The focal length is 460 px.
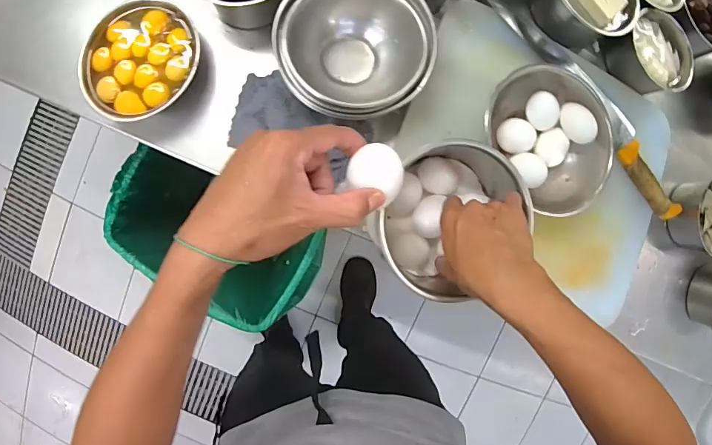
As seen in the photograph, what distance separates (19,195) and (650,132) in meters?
1.835

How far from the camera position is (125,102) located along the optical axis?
1.579 feet

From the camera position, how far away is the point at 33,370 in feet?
4.397

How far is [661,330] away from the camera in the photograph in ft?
2.028

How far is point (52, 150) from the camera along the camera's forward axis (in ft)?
4.439

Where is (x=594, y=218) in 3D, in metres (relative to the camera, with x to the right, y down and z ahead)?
(0.324, -0.007, 0.559)

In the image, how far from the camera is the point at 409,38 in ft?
1.589

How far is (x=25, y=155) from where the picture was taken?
4.317 ft

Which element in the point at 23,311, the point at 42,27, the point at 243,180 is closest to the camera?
the point at 243,180

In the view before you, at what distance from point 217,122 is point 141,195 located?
38.6 centimetres

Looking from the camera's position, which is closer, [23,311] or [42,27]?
[42,27]

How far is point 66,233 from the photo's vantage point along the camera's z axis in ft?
4.303

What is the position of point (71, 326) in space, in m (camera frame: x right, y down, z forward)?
(-1.029, 0.376, 1.383)

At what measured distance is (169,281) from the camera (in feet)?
0.895

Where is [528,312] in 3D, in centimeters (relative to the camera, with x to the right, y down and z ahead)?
(14.3, 7.4, 35.2)

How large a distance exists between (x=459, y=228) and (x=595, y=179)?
0.231 metres

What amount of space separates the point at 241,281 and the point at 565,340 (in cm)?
70.4

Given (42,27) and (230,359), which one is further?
(230,359)

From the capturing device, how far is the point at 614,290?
1.903 ft

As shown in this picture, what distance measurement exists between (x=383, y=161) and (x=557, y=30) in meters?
0.425

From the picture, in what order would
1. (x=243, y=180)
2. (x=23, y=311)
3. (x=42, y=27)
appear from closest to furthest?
1. (x=243, y=180)
2. (x=42, y=27)
3. (x=23, y=311)

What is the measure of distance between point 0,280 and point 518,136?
1744 millimetres
